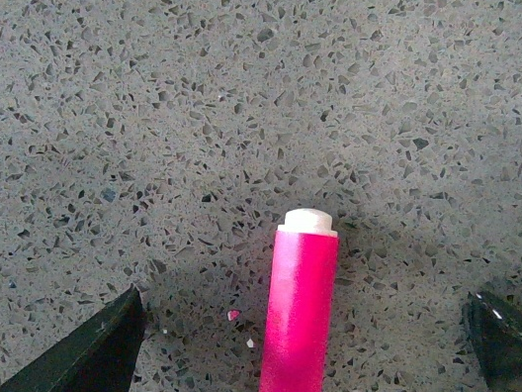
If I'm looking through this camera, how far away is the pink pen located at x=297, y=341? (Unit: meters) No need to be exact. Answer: 0.09 m
